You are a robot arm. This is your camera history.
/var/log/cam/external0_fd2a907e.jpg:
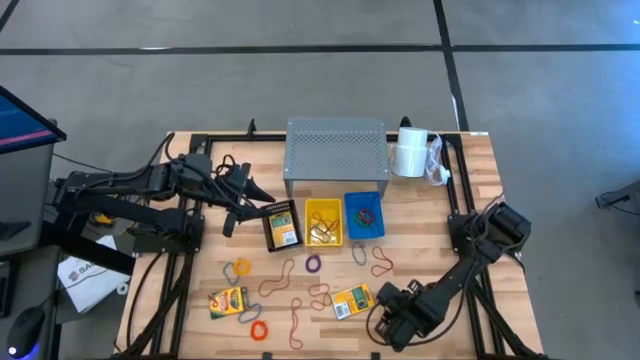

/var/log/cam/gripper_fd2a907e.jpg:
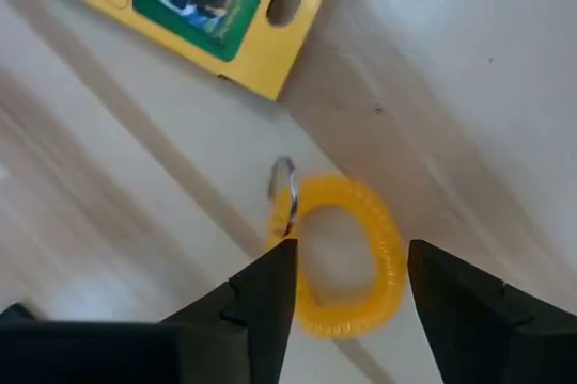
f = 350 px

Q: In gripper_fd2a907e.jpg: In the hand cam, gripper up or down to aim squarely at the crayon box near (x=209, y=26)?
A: Up
